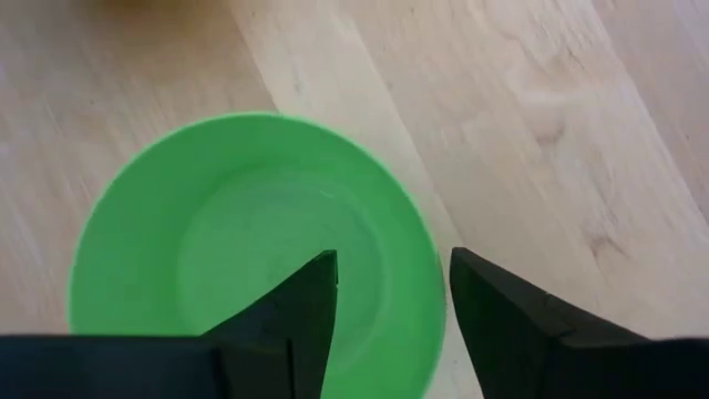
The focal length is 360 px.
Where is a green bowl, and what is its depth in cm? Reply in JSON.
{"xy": [252, 192], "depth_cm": 15.5}
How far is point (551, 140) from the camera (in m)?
0.17
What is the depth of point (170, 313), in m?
0.15
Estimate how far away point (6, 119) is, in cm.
17.6
